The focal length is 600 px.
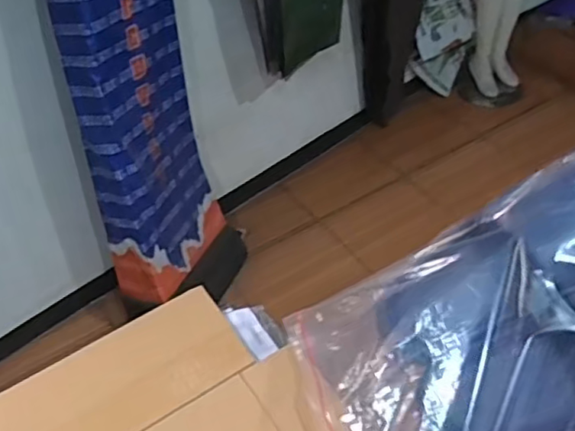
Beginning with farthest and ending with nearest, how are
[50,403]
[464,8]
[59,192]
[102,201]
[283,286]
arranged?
[464,8] > [283,286] > [59,192] > [102,201] > [50,403]

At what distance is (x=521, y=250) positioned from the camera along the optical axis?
1.704 feet

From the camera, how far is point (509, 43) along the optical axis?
2.580 m

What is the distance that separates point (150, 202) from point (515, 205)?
3.957 ft

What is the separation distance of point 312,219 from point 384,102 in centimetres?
59.3

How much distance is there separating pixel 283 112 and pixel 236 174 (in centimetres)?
28.6

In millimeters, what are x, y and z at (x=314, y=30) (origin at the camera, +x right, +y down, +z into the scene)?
(79, -560, 1799)

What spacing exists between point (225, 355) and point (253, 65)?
59.86 inches

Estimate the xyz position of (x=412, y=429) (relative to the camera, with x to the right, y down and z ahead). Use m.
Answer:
(0.107, 0.185, 0.538)

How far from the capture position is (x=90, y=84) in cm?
136.3

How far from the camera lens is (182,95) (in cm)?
174.9

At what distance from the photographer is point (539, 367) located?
1.679 feet

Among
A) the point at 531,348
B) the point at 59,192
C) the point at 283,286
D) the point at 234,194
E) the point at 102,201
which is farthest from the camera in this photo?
the point at 234,194

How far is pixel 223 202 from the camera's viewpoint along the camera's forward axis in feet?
6.910

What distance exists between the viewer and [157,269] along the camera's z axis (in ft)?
5.340

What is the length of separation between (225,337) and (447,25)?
2072 mm

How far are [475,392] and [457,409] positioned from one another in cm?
2.1

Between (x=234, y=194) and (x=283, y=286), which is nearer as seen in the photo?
(x=283, y=286)

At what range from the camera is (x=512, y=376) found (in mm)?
515

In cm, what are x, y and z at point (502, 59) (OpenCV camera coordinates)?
(88.0, -64.7, 253.4)

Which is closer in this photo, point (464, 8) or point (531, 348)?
point (531, 348)

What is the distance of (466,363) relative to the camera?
1.731 ft

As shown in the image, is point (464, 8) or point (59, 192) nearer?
point (59, 192)
